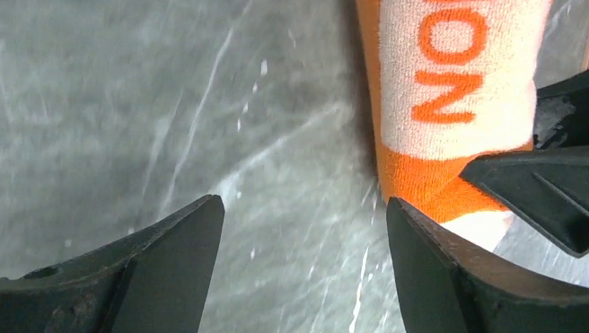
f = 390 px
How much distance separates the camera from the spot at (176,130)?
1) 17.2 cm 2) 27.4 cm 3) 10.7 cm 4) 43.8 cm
1

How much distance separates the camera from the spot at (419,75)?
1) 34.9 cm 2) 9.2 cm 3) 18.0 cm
3

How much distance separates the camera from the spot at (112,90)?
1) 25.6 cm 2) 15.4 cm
2

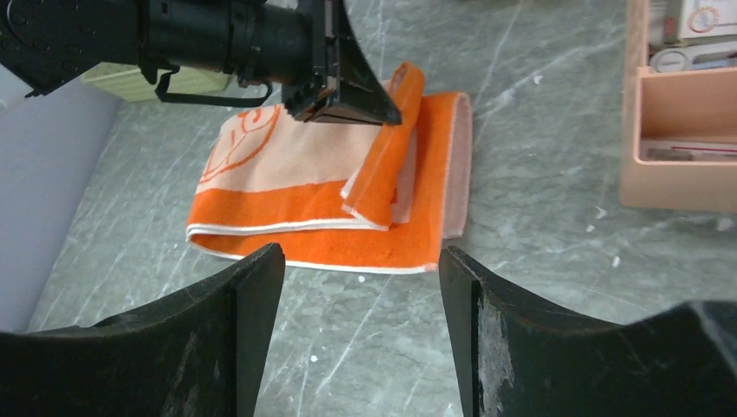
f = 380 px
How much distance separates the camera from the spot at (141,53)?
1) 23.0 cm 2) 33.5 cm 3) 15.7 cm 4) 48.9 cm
1

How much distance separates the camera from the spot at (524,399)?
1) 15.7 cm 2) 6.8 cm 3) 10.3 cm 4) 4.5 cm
2

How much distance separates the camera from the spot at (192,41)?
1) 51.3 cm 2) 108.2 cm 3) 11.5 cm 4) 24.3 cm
4

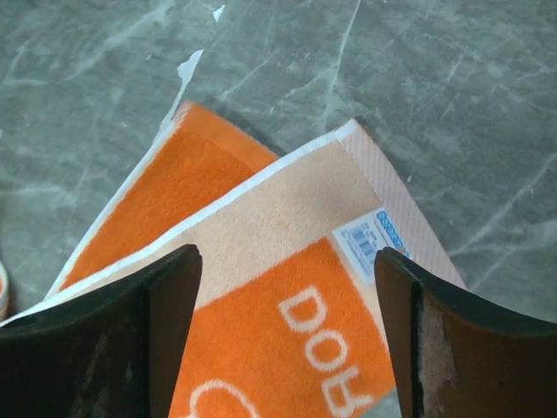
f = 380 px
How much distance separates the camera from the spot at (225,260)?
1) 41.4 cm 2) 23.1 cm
2

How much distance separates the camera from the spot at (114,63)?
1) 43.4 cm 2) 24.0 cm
2

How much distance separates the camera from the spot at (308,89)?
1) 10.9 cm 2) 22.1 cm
2

